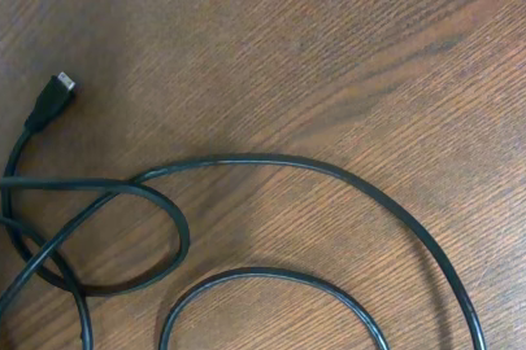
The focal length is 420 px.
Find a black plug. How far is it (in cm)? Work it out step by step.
Position in the image: (56, 96)
Opposite edges: (31, 132), (69, 78)
Span in pixels = sqrt((69 - 31)**2 + (132 - 78)**2) = 66 px
Real span ~ 4.3 cm
Depth = focal length * real span / span in pixels = 420 * 4.3 / 66 = 27.4 cm
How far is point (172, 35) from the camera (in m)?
0.243
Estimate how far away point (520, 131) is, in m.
0.204
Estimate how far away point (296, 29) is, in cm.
22.5
